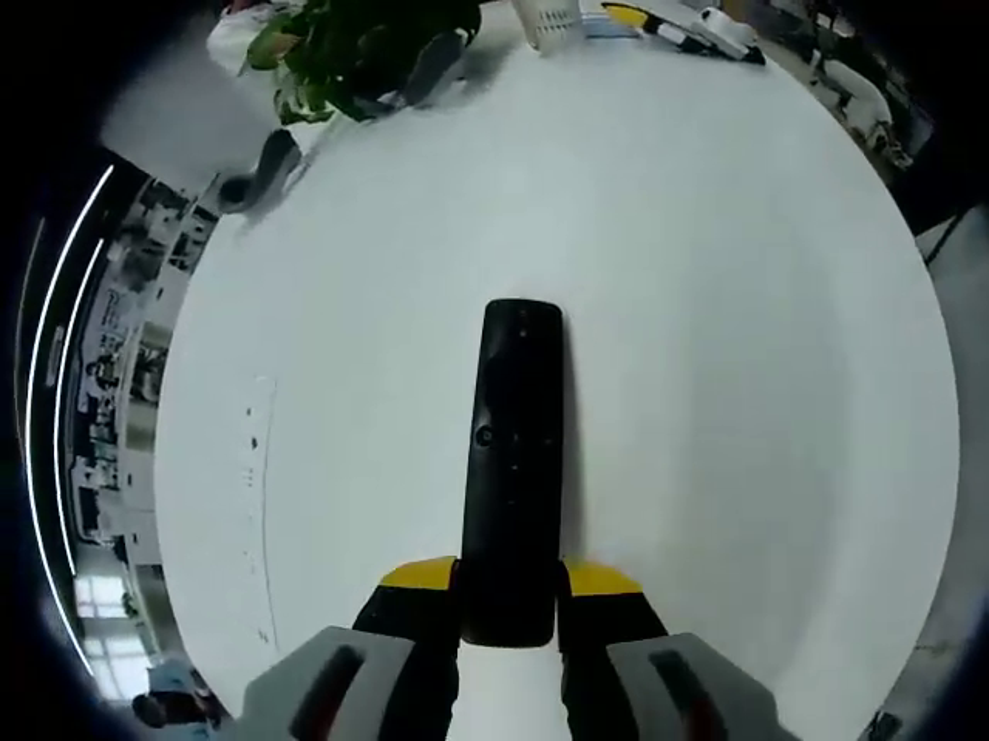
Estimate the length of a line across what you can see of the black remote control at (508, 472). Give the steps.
Physical size ≈ 3.5 cm
Endpoints: (468, 470), (561, 476)
Size in pixels = √((561 - 468)² + (476 - 470)²) = 93 px
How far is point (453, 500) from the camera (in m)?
0.160
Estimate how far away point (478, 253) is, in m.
0.186
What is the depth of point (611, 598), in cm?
7.4
